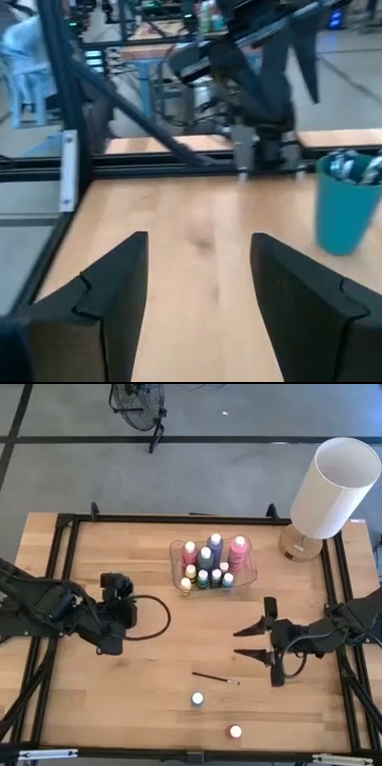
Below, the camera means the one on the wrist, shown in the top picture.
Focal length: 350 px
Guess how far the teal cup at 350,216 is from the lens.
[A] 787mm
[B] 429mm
B

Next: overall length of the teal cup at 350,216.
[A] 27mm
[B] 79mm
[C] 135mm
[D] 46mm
C

